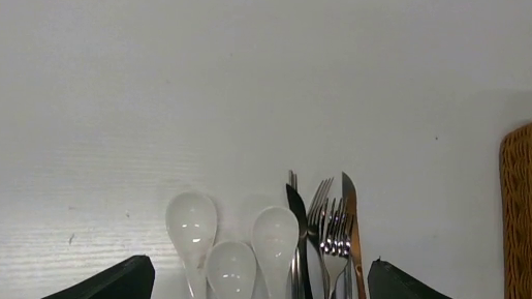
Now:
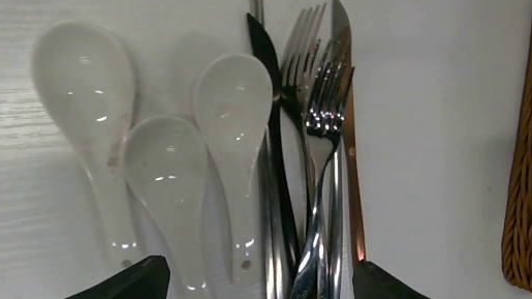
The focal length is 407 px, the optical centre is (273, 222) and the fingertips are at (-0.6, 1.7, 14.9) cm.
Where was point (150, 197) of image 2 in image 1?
[218, 286]
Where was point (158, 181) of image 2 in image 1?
[224, 277]
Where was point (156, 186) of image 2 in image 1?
[223, 281]
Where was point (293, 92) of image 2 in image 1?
[315, 230]
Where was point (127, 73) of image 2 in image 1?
[214, 216]
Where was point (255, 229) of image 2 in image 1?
out of view
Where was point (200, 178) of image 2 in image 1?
[251, 278]
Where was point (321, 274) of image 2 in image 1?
out of view
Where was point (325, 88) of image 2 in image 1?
[336, 225]
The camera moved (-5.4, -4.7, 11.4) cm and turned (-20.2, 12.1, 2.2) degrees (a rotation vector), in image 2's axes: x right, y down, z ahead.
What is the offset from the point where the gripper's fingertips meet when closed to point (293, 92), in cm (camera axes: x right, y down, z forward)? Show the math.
Same point in image 1: (315, 230)
Lens distortion: small
Without the rotation = (315, 230) rotated by (20.2, -12.1, -2.2) degrees = (225, 81)
Shift in x = 225 − 293 = -68 px
Pixels from centre = 225 − 273 = -48 px
Depth = (focal length × move right − pixels from centre × move ahead) ÷ shift = (407 × (-5.4) − (-48) × 11.4) ÷ (-68) = (-2197.8 − (-547.2)) ÷ (-68) = -1650.6 ÷ (-68) = 24.3 cm
Right of the camera = (x − centre x) × depth ÷ focal length = (293 − 273) × 24.3 ÷ 407 = 1.2 cm
Down from the camera = (y − centre y) × depth ÷ focal length = (92 − 222) × 24.3 ÷ 407 = -7.8 cm
From the fingertips = (right, down, depth) − fingertips = (1.2, -7.8, 24.3) − (-0.6, 1.7, 14.9) = (1.8, -9.5, 9.4) cm
Is that point where the fingertips would close? no
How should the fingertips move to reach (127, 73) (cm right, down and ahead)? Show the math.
Same point in image 1: (214, 216)
Lens distortion: small
Without the rotation = (214, 216) rotated by (20.2, -12.1, -2.2) degrees = (110, 64)
Shift in x = 110 − 127 = -17 px
Pixels from centre = 110 − 273 = -163 px
Depth = (focal length × move right − pixels from centre × move ahead) ÷ shift = (407 × (-5.4) − (-163) × 11.4) ÷ (-17) = (-2197.8 − (-1858.2)) ÷ (-17) = -339.6 ÷ (-17) = 20.0 cm
Right of the camera = (x − centre x) × depth ÷ focal length = (127 − 273) × 20.0 ÷ 407 = -7.2 cm
Down from the camera = (y − centre y) × depth ÷ focal length = (73 − 222) × 20.0 ÷ 407 = -7.3 cm
From the fingertips = (right, down, depth) − fingertips = (-7.2, -7.3, 20.0) − (-0.6, 1.7, 14.9) = (-6.6, -9.0, 5.1) cm
Is that point where the fingertips would close? no
